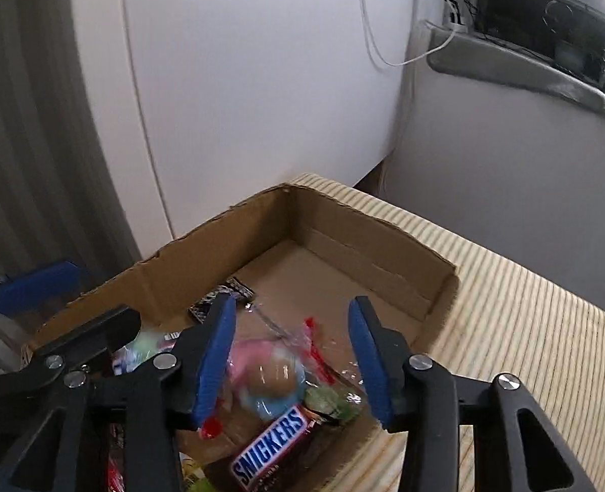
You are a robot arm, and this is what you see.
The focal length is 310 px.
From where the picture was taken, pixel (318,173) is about 47.5 cm away.
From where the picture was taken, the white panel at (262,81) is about 28.6 cm away.
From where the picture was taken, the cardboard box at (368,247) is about 24.1 cm away.
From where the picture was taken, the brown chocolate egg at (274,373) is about 17.0 cm away.
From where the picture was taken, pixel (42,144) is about 22.3 cm away.
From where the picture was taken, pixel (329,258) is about 26.9 cm away.
